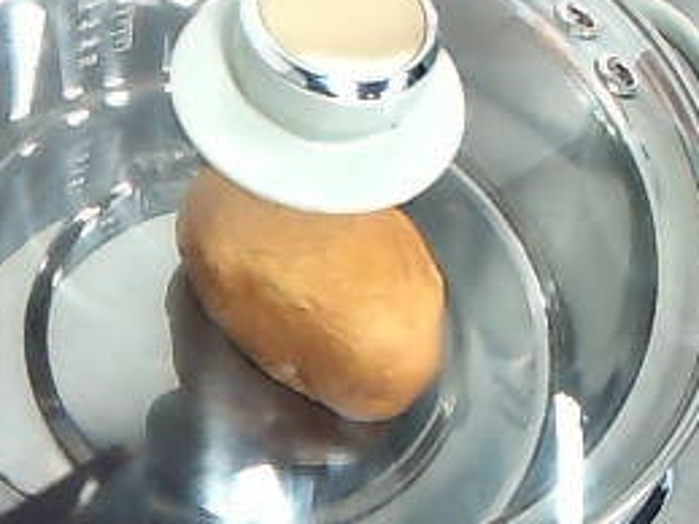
estimated 3D distance, the spot at (581, 317) to the spot at (149, 225) ... 150 millimetres.
camera range to the spot at (479, 306) ... 430 millimetres.
the spot at (414, 519) camera depth ... 397 millimetres.
distance from camera to the spot at (222, 241) ... 358 millimetres.
the spot at (581, 317) distance to camera ... 406 millimetres.
